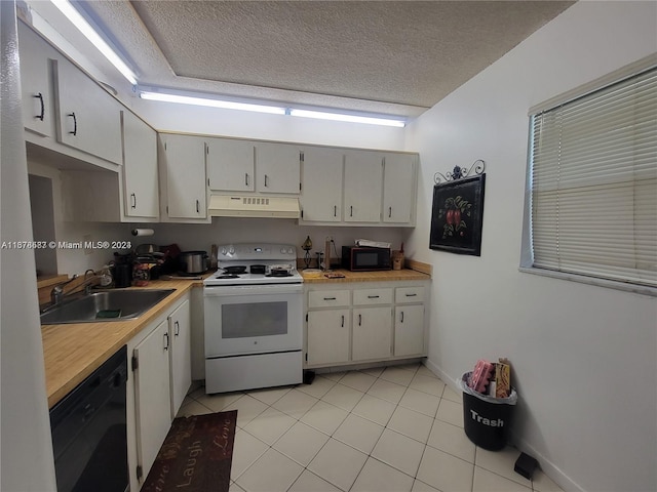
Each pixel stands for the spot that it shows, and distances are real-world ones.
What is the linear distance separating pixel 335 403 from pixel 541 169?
2.22m

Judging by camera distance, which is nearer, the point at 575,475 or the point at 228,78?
the point at 575,475

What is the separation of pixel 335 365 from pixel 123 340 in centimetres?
182

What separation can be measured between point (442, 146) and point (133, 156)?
8.53ft

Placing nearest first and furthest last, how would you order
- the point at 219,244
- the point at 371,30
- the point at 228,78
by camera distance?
the point at 371,30, the point at 228,78, the point at 219,244

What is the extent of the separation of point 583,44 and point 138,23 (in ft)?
8.25

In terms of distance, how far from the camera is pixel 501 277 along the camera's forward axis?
1849 mm

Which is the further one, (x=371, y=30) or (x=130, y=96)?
(x=130, y=96)

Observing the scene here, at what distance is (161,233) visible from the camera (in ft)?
8.88

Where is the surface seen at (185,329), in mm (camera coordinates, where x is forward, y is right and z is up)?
(2035, -1117, -653)

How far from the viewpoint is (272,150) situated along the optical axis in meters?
2.54

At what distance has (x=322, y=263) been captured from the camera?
2.97 metres

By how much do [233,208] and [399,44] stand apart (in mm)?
1828

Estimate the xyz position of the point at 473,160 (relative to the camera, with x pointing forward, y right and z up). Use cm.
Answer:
(210, 117, 69)

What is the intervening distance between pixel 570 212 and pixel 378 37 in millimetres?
1567

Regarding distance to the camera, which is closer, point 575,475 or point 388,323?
point 575,475

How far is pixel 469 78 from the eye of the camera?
2152 mm

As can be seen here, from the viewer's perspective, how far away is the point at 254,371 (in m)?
2.22

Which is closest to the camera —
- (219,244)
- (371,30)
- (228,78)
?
(371,30)

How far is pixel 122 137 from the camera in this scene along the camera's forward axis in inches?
69.4

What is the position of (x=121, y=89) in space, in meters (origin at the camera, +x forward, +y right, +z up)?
(2.38, -1.89, 1.43)

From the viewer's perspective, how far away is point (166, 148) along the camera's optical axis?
2320mm

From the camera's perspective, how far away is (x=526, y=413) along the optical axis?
1666mm
